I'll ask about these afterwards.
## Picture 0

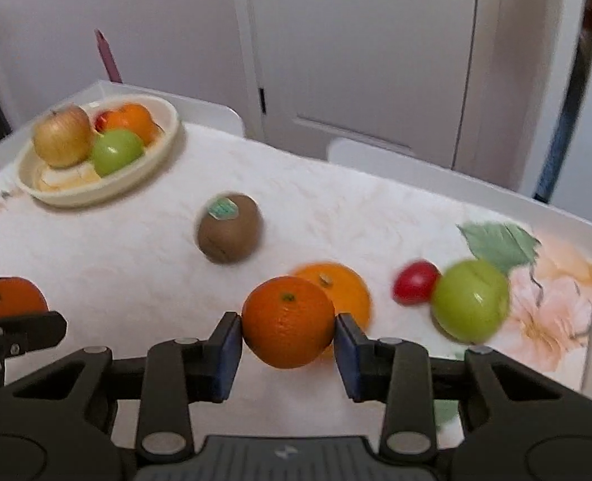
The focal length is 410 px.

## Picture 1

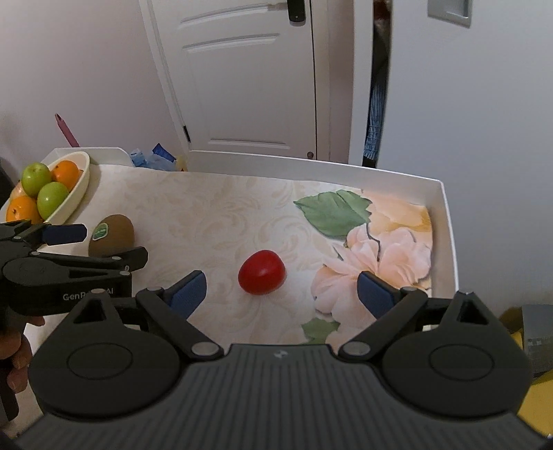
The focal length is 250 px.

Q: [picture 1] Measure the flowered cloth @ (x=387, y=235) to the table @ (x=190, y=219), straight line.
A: Approximately 187 mm.
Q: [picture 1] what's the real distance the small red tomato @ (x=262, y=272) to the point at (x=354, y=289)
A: 71 mm or so.
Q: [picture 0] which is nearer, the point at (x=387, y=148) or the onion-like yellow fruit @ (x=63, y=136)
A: It looks like the onion-like yellow fruit @ (x=63, y=136) is nearer.
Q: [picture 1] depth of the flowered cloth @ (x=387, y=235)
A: Depth: 208 mm.
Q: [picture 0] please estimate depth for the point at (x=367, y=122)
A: I'd estimate 1374 mm.
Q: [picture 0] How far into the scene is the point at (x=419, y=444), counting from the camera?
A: I'd estimate 58 mm.
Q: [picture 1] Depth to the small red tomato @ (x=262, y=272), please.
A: The depth is 179 mm.
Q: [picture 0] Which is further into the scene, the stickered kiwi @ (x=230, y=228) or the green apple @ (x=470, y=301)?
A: The stickered kiwi is deeper.
